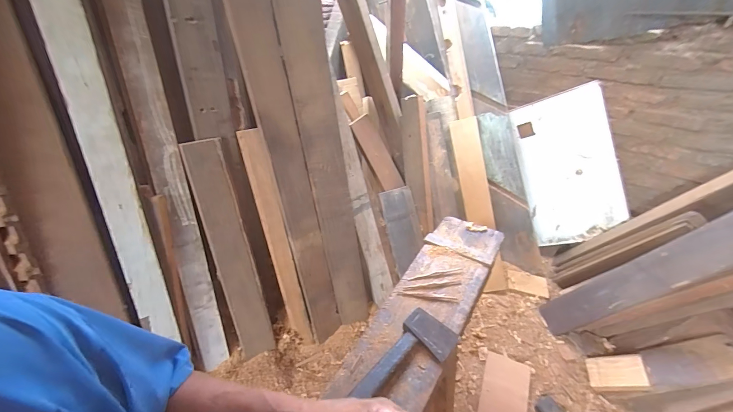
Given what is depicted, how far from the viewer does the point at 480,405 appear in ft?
3.652

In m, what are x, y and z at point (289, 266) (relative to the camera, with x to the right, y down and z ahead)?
(-0.259, 0.203, 1.061)

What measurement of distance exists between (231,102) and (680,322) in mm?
1582

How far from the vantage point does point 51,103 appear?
0.607 metres

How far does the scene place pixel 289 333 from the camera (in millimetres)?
1136

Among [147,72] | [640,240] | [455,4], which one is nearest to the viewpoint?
[147,72]

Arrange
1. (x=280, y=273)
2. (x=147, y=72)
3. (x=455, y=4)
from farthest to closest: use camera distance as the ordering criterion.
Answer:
(x=455, y=4)
(x=280, y=273)
(x=147, y=72)

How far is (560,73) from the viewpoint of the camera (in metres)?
1.327

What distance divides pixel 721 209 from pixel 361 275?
120.9 centimetres

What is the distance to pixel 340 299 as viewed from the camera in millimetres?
1214

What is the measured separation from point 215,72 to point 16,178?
1.503ft

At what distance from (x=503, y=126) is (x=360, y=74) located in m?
0.681

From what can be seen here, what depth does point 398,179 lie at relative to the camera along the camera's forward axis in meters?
1.331

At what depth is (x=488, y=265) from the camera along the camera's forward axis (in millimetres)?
857

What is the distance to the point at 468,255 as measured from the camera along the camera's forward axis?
0.881 metres

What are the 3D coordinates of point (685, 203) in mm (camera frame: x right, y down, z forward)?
(1126, -9, 1123)

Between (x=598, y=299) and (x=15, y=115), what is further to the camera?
(x=598, y=299)

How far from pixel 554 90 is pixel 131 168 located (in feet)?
5.100

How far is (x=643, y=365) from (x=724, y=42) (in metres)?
1.079

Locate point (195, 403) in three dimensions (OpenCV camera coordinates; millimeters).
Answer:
(-190, 219, 352)

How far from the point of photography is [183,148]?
2.649 ft

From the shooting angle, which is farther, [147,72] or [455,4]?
[455,4]

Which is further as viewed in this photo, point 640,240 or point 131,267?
point 640,240
